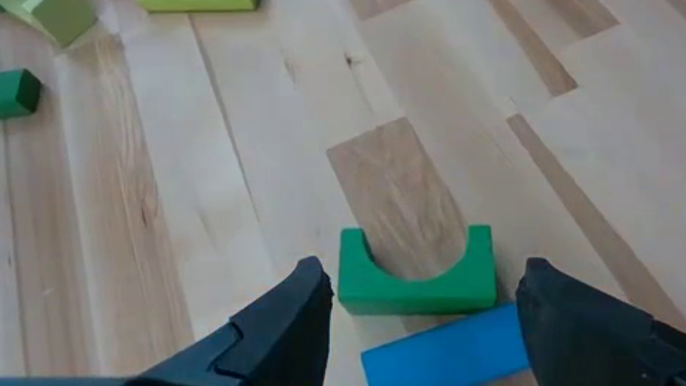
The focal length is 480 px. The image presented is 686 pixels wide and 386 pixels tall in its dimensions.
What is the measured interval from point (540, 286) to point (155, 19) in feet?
1.00

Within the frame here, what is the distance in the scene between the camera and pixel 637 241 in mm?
199

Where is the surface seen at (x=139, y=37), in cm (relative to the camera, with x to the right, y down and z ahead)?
(-12.6, -9.7, 31.0)

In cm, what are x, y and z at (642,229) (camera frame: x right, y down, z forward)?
(13.3, 1.6, 20.1)

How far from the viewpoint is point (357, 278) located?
185 mm

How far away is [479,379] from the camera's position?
174 millimetres

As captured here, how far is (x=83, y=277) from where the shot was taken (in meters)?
0.24

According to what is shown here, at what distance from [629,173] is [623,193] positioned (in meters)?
0.01

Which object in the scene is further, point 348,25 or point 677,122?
point 348,25

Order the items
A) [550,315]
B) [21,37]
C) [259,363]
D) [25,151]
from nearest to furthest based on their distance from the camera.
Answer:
1. [259,363]
2. [550,315]
3. [25,151]
4. [21,37]

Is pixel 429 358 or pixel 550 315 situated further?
pixel 429 358

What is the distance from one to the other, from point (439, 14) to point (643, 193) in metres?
0.15

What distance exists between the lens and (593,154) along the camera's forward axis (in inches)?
8.71

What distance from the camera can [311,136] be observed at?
0.25 m

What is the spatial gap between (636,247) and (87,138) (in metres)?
0.29

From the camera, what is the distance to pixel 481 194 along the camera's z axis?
22.2 centimetres

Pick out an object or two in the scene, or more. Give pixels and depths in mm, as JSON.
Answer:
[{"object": "green arch block", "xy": [417, 296], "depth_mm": 178}, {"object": "blue bar", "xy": [447, 357], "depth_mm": 178}]

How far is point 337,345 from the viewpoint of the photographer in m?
0.20
